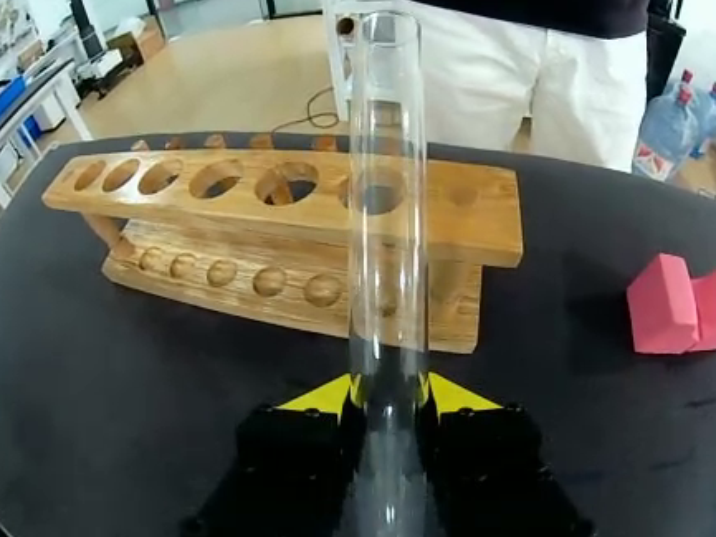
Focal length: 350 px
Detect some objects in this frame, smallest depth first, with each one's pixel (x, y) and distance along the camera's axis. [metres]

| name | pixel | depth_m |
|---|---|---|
| pink block | [662, 303] | 0.138 |
| wooden test tube rack | [329, 260] | 0.175 |
| large plastic water bottle | [668, 129] | 1.056 |
| cardboard box | [134, 50] | 2.304 |

